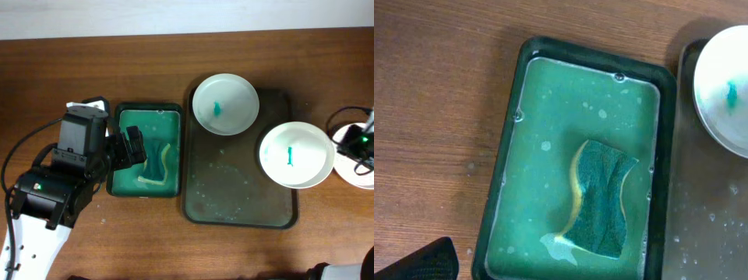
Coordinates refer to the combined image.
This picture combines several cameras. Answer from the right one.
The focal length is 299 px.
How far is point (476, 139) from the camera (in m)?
0.332
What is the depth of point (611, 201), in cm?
32.6
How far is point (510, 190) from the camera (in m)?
0.324
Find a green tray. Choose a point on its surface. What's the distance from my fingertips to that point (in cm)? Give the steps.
Where the fingertips would meet: at (603, 251), depth ≈ 9.5 cm
Green tray: at (503, 156), depth ≈ 32.7 cm
Forward = object depth - fingertip depth = 32.7 - 9.5 = 23.2 cm
Right of the fingertips ≈ -11.2 cm
Down from the fingertips ≈ -2.4 cm
Straight-line distance = √(forward² + right² + down²) = √(23.2² + (-11.2)² + (-2.4)²) = 25.9 cm
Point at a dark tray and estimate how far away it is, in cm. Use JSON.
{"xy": [725, 255], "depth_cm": 37.1}
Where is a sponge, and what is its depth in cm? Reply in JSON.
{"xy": [604, 199], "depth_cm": 32.4}
